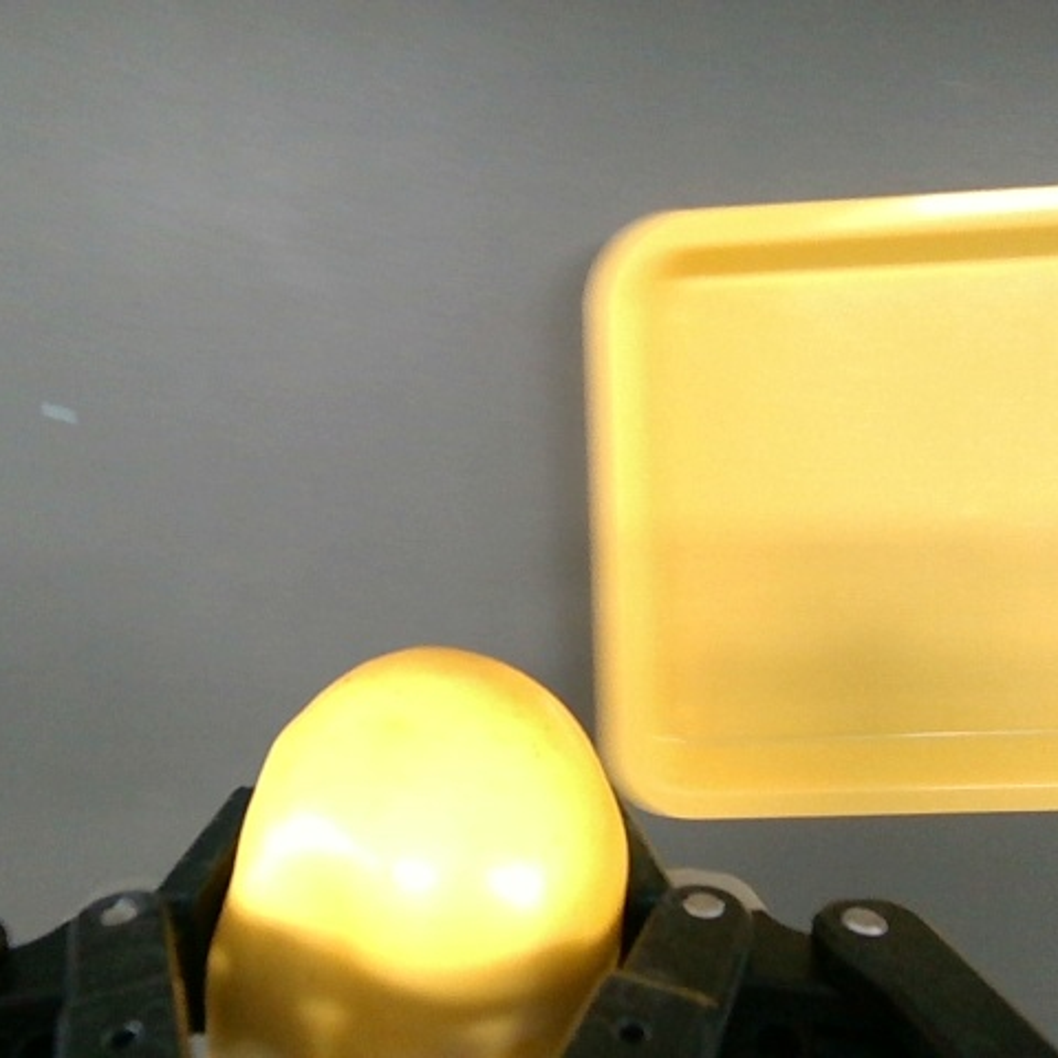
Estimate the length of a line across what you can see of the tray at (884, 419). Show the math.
Real size ≈ 26.0 cm
Edges: (882, 199), (896, 812)
Size in the image = √((896 − 882)² + (812 − 199)²) = 613 px
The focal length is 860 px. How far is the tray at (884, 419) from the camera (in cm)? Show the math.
Distance = focal length × real size ÷ size in the image = 860 × 26.0 ÷ 613 = 36.5 cm
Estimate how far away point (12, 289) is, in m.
0.388
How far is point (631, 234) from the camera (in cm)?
34.0
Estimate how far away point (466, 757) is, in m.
0.114
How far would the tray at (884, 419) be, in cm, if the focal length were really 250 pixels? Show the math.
Distance = focal length × real size ÷ size in the image = 250 × 26.0 ÷ 613 = 10.6 cm
